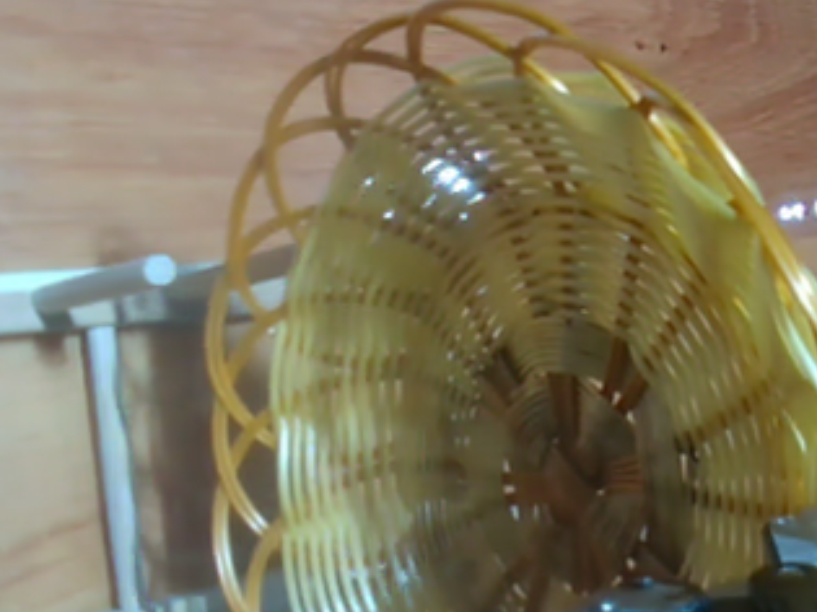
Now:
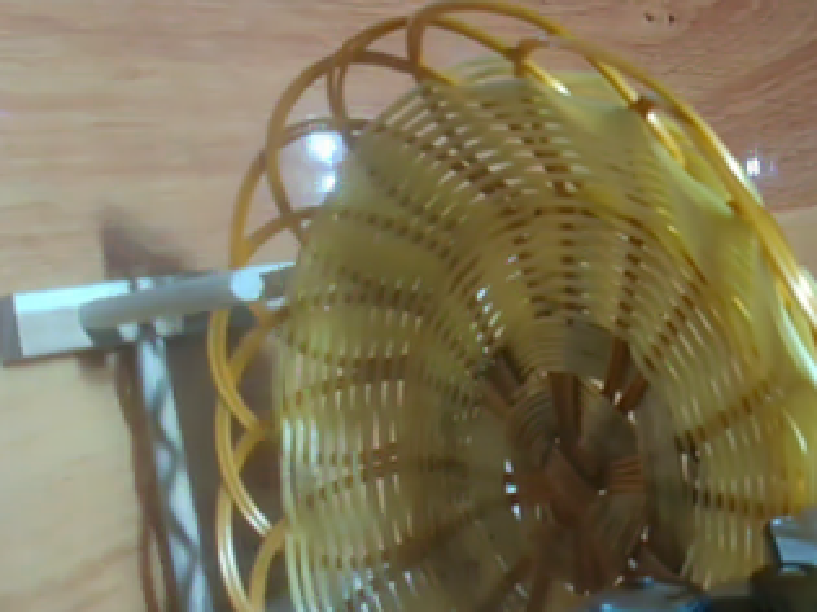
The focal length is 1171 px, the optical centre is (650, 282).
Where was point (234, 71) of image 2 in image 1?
[210, 78]
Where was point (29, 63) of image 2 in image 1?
[8, 62]
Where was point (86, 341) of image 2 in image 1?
[38, 323]
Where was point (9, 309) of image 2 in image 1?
out of view
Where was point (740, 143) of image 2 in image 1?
hidden
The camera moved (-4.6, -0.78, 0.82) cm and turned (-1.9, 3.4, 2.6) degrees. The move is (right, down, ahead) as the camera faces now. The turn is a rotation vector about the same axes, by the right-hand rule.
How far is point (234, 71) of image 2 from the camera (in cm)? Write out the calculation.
In image 1: (210, 78)
Lens distortion: small
Without the rotation = (210, 78) rotated by (1.9, -3.4, -2.6) degrees = (116, 55)
Disparity in x = 116 - 234 = -118 px
Pixels from centre = 116 - 650 = -534 px
Depth = (focal length * move right - pixels from centre * move ahead) / disparity = (1171 * (-4.6) - (-534) * 0.82) / (-118) = (-5386.6 - (-437.88)) / (-118) = -4948.72 / (-118) = 41.9 cm
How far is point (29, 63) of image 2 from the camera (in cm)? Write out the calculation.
In image 1: (8, 62)
Lens distortion: small
Without the rotation = (8, 62) rotated by (1.9, -3.4, -2.6) degrees = (-101, 45)
Disparity in x = -101 - 29 = -130 px
Pixels from centre = -101 - 650 = -751 px
Depth = (focal length * move right - pixels from centre * move ahead) / disparity = (1171 * (-4.6) - (-751) * 0.82) / (-130) = (-5386.6 - (-615.82)) / (-130) = -4770.78 / (-130) = 36.7 cm
